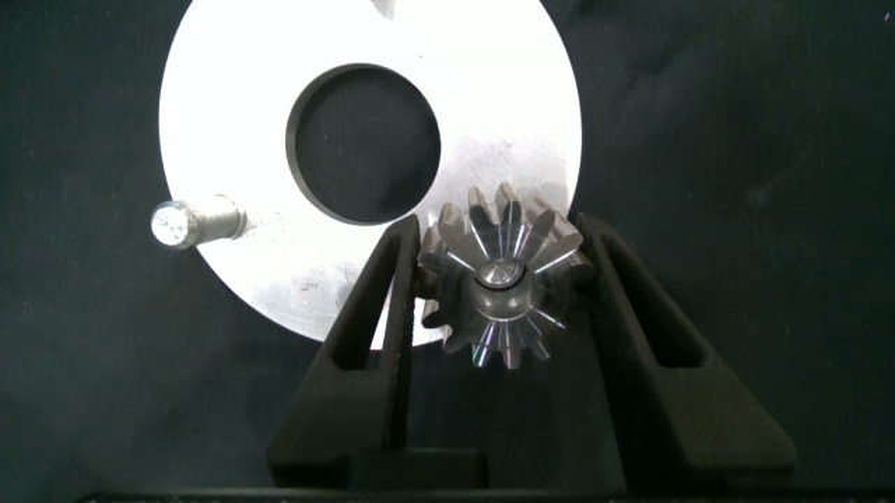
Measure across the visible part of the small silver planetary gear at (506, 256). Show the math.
Real span ~ 4.2 cm
Edge pixels: (461, 347), (537, 196)
Apparent span = sqrt((537 - 461)**2 + (347 - 196)**2) = 169 px
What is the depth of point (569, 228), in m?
0.103
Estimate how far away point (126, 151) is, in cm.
15.9
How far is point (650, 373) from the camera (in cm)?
7.4
